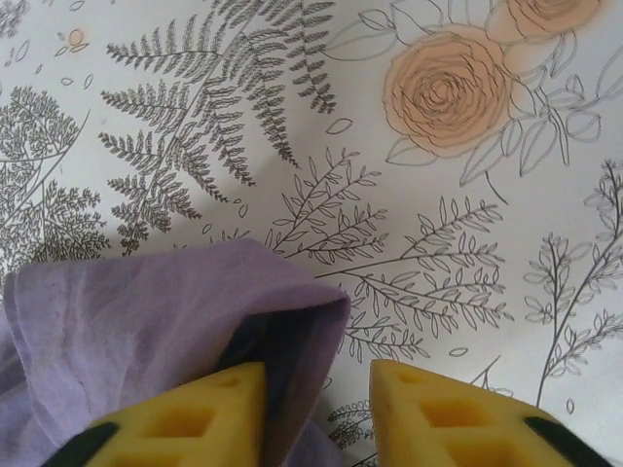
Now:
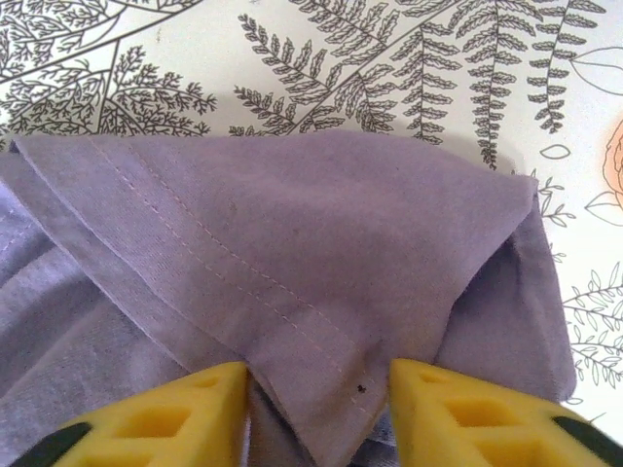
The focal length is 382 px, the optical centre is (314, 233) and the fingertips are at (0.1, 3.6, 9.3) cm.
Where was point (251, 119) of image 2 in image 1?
[122, 198]
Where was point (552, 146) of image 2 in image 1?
[334, 123]
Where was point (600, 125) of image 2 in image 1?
[369, 88]
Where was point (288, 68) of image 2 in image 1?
[133, 154]
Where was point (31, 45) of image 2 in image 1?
[5, 204]
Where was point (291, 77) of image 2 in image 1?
[136, 159]
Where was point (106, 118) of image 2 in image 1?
[47, 232]
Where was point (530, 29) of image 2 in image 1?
[281, 46]
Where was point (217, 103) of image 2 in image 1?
[100, 196]
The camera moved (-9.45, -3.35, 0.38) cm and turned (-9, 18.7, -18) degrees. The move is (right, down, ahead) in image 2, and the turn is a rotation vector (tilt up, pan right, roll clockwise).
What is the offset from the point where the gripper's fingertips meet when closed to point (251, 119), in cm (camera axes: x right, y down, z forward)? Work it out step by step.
Same point in image 1: (122, 198)
Lens distortion: small
Corrected for the turn = (122, 198) rotated by (9, -18.7, 18) degrees = (-45, 17)
Shift in x = -45 − 251 = -296 px
Pixels from centre = -45 − 314 = -359 px
Depth = (focal length × move right − pixels from centre × move ahead) ÷ shift = (382 × (-9.45) − (-359) × 0.38) ÷ (-296) = (-3609.9 − (-136.42)) ÷ (-296) = -3473.48 ÷ (-296) = 11.7 cm
Right of the camera = (x − centre x) × depth ÷ focal length = (251 − 314) × 11.7 ÷ 382 = -1.9 cm
Down from the camera = (y − centre y) × depth ÷ focal length = (119 − 233) × 11.7 ÷ 382 = -3.5 cm
Offset = (right, down, depth) − fingertips = (-1.9, -3.5, 11.7) − (0.1, 3.6, 9.3) = (-2.0, -7.1, 2.4) cm
Would closing now pinch that exact spot? no
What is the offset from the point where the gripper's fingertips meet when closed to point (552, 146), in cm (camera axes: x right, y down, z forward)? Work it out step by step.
Same point in image 1: (334, 123)
Lens distortion: small
Corrected for the turn = (334, 123) rotated by (9, -18.7, 18) degrees = (253, 44)
Shift in x = 253 − 552 = -299 px
Pixels from centre = 253 − 314 = -61 px
Depth = (focal length × move right − pixels from centre × move ahead) ÷ shift = (382 × (-9.45) − (-61) × 0.38) ÷ (-299) = (-3609.9 − (-23.18)) ÷ (-299) = -3586.72 ÷ (-299) = 12.0 cm
Right of the camera = (x − centre x) × depth ÷ focal length = (552 − 314) × 12.0 ÷ 382 = 7.5 cm
Down from the camera = (y − centre y) × depth ÷ focal length = (146 − 233) × 12.0 ÷ 382 = -2.7 cm
Offset = (right, down, depth) − fingertips = (7.5, -2.7, 12.0) − (0.1, 3.6, 9.3) = (7.4, -6.3, 2.7) cm
Would closing now pinch that exact spot? no
